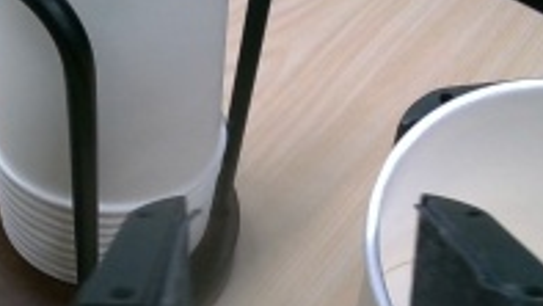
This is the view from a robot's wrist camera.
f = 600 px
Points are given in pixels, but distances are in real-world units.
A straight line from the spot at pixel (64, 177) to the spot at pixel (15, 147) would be 1.7 cm long.
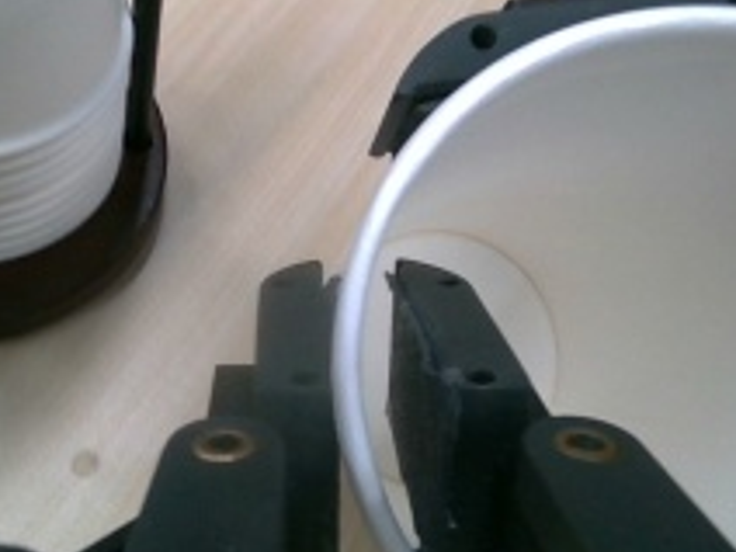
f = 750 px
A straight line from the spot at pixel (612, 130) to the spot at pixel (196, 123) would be 15.6 cm long.
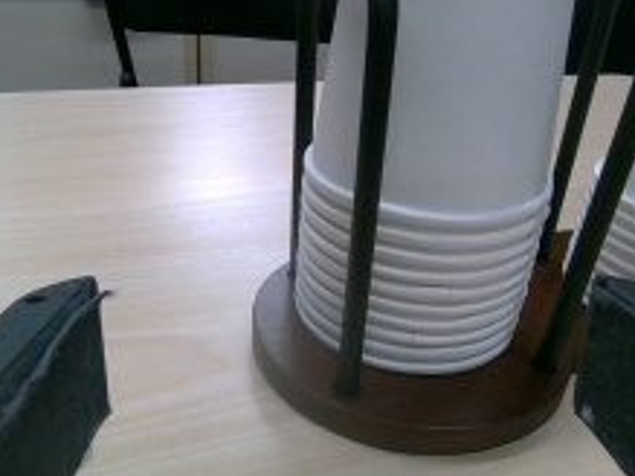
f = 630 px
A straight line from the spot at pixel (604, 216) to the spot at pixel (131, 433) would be 14.3 cm long.
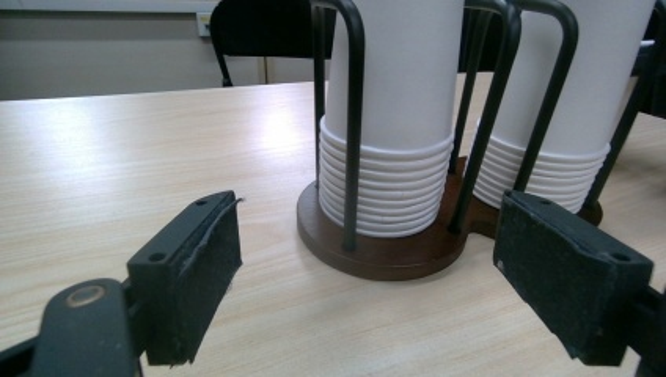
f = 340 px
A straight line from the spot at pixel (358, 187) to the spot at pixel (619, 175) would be 26.0 cm long.
